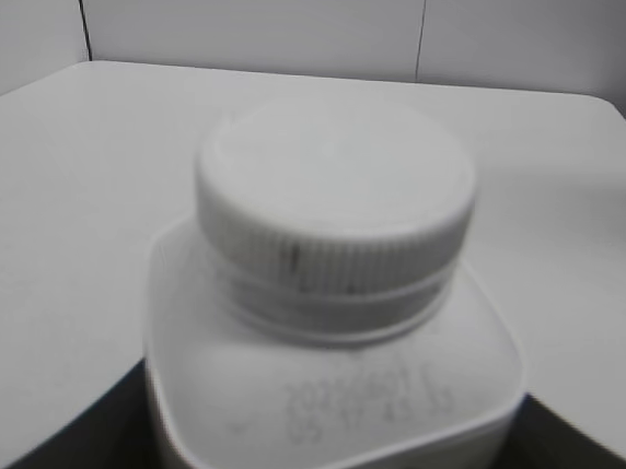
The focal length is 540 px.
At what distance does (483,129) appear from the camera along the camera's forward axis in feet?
1.534

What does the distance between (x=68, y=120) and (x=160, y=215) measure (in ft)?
0.655

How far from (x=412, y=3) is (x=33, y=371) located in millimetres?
487

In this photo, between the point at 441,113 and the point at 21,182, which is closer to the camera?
the point at 21,182

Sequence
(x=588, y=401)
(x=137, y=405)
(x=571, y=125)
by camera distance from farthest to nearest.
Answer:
(x=571, y=125) > (x=588, y=401) > (x=137, y=405)

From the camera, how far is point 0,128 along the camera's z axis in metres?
0.441

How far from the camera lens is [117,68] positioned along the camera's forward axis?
23.79 inches

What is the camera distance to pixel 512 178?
15.22 inches

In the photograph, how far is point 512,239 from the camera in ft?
1.037

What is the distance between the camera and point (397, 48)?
0.573 meters

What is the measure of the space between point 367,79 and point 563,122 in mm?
209

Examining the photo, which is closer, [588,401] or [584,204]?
[588,401]

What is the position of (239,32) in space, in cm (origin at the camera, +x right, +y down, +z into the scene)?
(-8.2, -22.4, 59.4)

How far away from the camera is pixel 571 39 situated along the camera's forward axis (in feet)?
1.772

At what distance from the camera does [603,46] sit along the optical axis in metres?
0.538

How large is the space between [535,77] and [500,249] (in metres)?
0.333

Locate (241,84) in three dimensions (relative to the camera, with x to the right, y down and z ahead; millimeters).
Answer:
(-75, -157, 560)
